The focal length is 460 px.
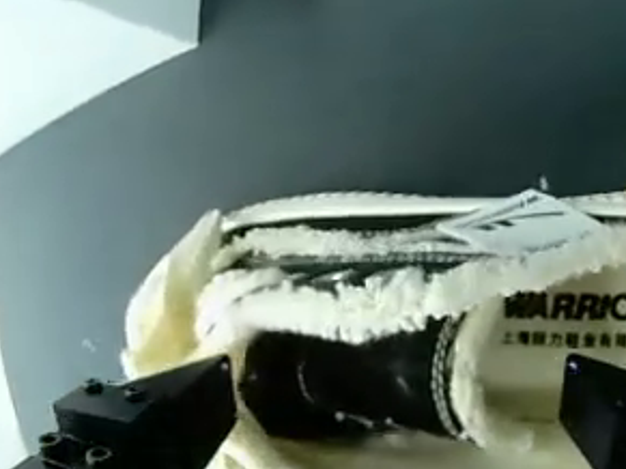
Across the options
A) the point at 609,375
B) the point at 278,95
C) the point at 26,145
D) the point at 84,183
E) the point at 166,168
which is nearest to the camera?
the point at 609,375

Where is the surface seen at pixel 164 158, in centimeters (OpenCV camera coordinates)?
(-8.5, -4.1, 24.5)

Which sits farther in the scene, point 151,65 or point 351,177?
point 151,65

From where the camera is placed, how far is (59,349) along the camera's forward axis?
1.099 ft

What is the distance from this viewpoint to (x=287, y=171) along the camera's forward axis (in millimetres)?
203

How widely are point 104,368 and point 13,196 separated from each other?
0.20 m

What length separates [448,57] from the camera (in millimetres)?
163

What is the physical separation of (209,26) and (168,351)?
17.5 centimetres

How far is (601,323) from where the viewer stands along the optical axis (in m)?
0.12

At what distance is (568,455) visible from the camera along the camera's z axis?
104 millimetres

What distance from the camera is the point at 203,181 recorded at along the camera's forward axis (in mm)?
230

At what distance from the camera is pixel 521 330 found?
0.13 m

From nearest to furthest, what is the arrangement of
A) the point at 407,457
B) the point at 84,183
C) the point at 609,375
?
the point at 609,375 → the point at 407,457 → the point at 84,183

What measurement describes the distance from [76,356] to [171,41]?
0.25m

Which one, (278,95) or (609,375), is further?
(278,95)

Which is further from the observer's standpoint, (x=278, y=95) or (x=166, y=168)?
(x=166, y=168)

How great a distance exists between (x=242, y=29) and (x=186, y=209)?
0.10 meters

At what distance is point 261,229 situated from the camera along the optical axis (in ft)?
0.52

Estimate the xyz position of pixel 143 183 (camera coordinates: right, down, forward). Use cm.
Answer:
(-10.2, -2.8, 25.6)

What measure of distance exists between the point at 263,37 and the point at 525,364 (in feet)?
0.60

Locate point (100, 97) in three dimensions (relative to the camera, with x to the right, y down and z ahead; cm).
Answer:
(-15.0, -8.9, 28.0)

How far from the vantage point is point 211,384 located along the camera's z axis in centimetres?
10.2

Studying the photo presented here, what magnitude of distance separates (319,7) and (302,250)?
11.8cm
